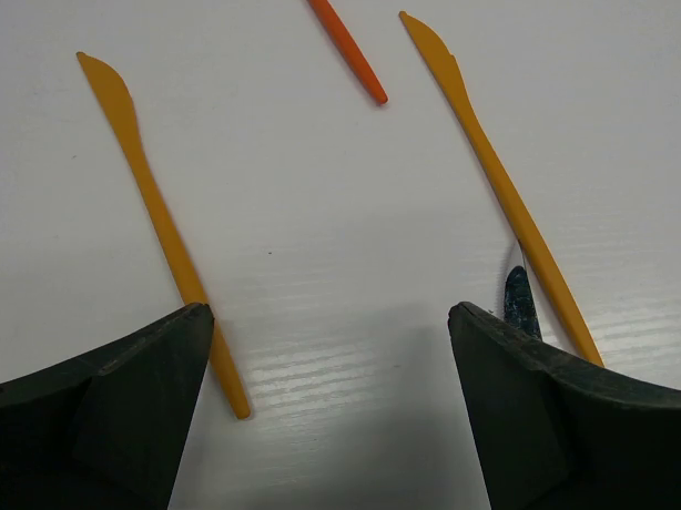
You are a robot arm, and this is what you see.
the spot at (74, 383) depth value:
81 mm
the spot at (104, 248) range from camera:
174 mm
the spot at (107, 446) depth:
87 mm
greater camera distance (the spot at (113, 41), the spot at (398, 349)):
the spot at (113, 41)
